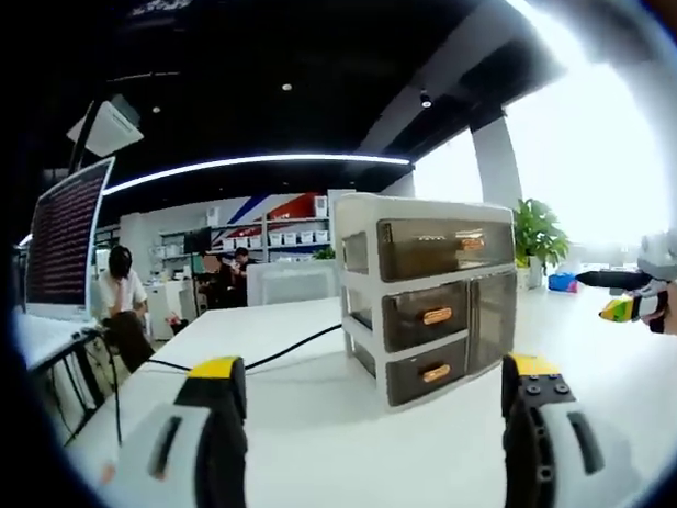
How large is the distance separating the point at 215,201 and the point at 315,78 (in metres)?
3.870

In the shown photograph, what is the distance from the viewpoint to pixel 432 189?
141.87 inches

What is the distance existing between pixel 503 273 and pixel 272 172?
5.003m

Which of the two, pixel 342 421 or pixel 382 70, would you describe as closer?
pixel 342 421

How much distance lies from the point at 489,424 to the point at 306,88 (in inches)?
120.54

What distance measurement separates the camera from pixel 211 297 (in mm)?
3456

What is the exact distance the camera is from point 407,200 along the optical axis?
0.216m

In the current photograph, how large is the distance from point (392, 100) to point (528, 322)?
288.1cm

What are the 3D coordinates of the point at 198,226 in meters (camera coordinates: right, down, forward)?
(-3.303, -0.658, 4.667)

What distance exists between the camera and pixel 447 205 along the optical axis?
22.7 cm

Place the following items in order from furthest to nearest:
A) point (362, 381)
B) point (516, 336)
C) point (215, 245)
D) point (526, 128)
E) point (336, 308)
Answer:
point (215, 245)
point (526, 128)
point (336, 308)
point (516, 336)
point (362, 381)

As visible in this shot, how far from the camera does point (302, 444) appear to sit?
0.167m

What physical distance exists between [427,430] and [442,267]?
6.85 inches

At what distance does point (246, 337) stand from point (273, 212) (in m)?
4.921

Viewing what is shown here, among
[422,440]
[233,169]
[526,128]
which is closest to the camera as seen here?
[422,440]

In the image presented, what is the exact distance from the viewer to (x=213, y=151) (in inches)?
131.64

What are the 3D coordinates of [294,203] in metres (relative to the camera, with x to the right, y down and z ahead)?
(-1.033, -1.170, 5.242)

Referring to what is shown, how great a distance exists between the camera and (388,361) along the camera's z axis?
21.1 centimetres

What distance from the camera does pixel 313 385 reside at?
287 millimetres

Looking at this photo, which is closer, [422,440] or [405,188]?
[422,440]

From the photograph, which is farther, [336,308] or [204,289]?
[204,289]

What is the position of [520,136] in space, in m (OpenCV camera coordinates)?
(1.957, -1.351, 1.717)

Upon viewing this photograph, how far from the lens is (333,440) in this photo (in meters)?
0.172
